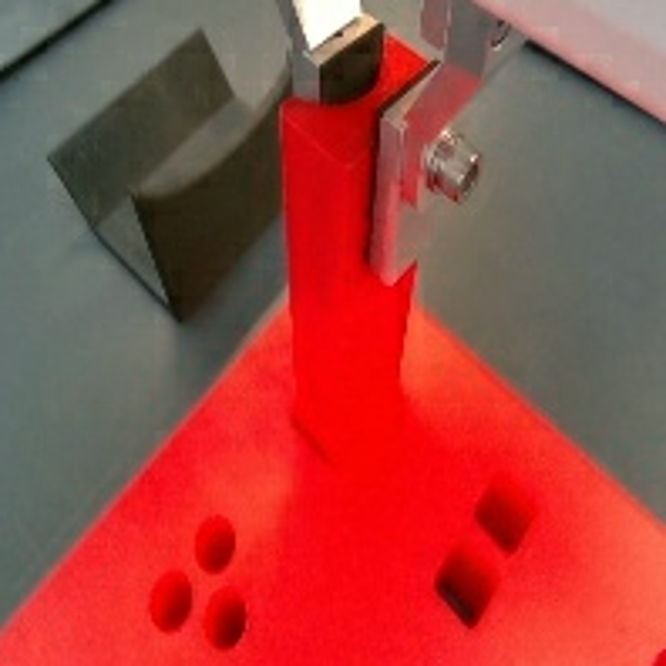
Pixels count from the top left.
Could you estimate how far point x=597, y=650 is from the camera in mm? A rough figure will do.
roughly 173 millimeters
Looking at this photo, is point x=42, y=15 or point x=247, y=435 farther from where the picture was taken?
point x=42, y=15
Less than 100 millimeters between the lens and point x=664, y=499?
no
